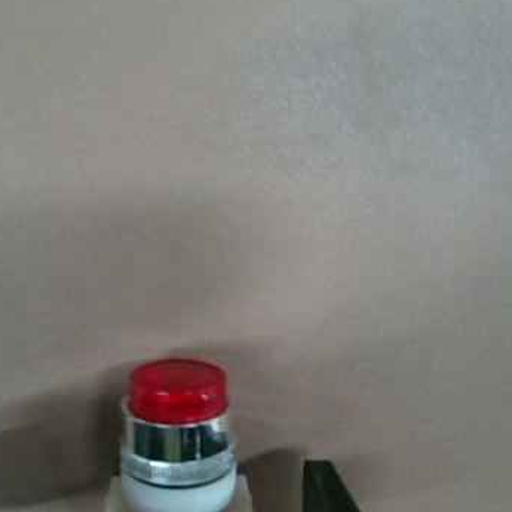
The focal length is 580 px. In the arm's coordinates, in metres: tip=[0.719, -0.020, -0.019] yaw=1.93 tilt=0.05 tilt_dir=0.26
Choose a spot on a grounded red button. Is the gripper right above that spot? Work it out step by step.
Grounded red button: pixel (175, 483)
Going straight down, the gripper lands at: (137, 476)
Error right in the picture ≈ 0.011 m
Error up in the picture ≈ 0.016 m
Picture right, in the arm's axes = (cos(yaw), sin(yaw)) = (cos(1.93), sin(1.93)) = (-0.352, 0.936)
Picture up, in the arm's axes = (-sin(yaw), cos(yaw)) = (-0.936, -0.352)
Move = error right × picture right + error up × picture up = 0.011 × (-0.352, 0.936) + 0.016 × (-0.936, -0.352) = (-0.019, 0.005) m
Goal = tip + move = (0.719, -0.020) + (-0.019, 0.005) = (0.700, -0.015) m
Length of the move = √((-0.019)² + 0.005²) = 0.01965 m
Lined up (within 0.02 m)? 0.01965 < 0.02, so yes
